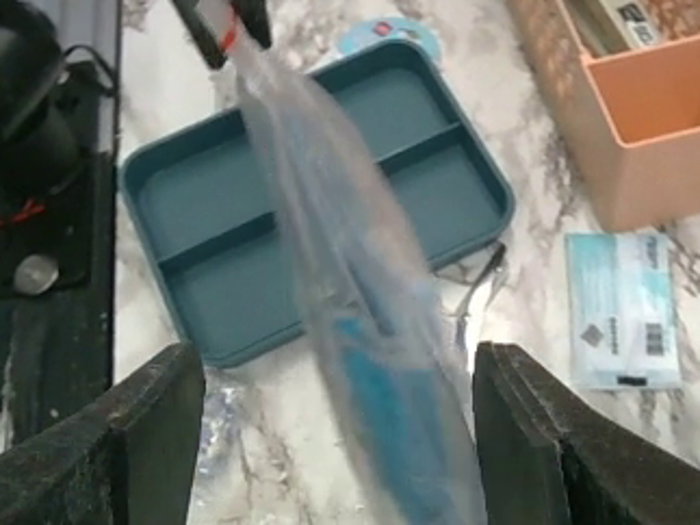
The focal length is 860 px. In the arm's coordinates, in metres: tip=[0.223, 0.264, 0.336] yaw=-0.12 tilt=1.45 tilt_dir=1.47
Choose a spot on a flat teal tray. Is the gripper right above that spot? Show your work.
Flat teal tray: pixel (235, 248)
Where the gripper would land: (339, 361)
Gap right in the image ≈ -0.114 m
Gap up in the image ≈ 0.229 m
Image right, in the arm's axes = (cos(yaw), sin(yaw)) = (cos(-0.12), sin(-0.12)) = (0.993, -0.120)
Image up, in the arm's axes = (-sin(yaw), cos(yaw)) = (0.120, 0.993)
Move = gap right × image right + gap up × image up = -0.114 × (0.993, -0.120) + 0.229 × (0.120, 0.993) = (-0.086, 0.241) m
New position = tip + move = (0.223, 0.264) + (-0.086, 0.241) = (0.137, 0.505) m
Distance to move = √((-0.086)² + 0.241²) = 0.256 m
Lined up (within 0.02 m)? 0.256 ≥ 0.02, so no
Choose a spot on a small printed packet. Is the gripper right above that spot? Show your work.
Small printed packet: pixel (623, 306)
Where the gripper would land: (339, 361)
Gap right in the image ≈ 0.118 m
Gap up in the image ≈ 0.170 m
Image right, in the arm's axes = (cos(yaw), sin(yaw)) = (cos(-0.12), sin(-0.12)) = (0.993, -0.120)
Image up, in the arm's axes = (-sin(yaw), cos(yaw)) = (0.120, 0.993)
Move = gap right × image right + gap up × image up = 0.118 × (0.993, -0.120) + 0.170 × (0.120, 0.993) = (0.138, 0.155) m
New position = tip + move = (0.223, 0.264) + (0.138, 0.155) = (0.361, 0.419) m
Distance to move = √(0.138² + 0.155²) = 0.208 m
Lined up (within 0.02 m)? 0.208 ≥ 0.02, so no
